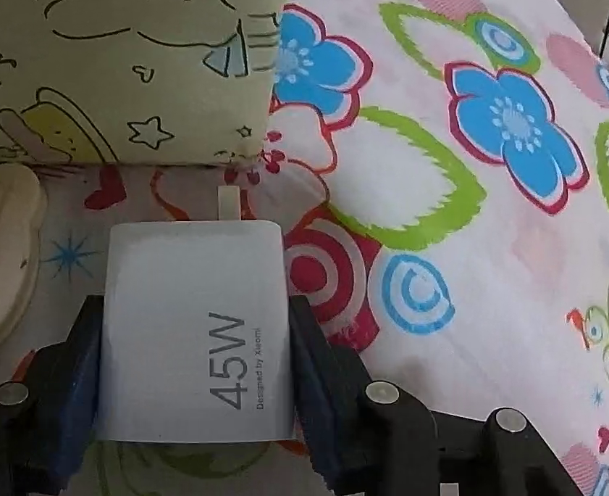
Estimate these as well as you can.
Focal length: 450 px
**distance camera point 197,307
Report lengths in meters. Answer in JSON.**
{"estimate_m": 0.102}

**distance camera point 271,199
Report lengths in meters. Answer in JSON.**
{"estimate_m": 0.148}

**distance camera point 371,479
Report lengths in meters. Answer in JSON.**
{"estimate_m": 0.074}

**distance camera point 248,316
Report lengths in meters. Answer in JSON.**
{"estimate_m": 0.103}

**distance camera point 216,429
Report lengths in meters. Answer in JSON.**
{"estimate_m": 0.091}

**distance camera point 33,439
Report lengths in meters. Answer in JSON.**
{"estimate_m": 0.063}

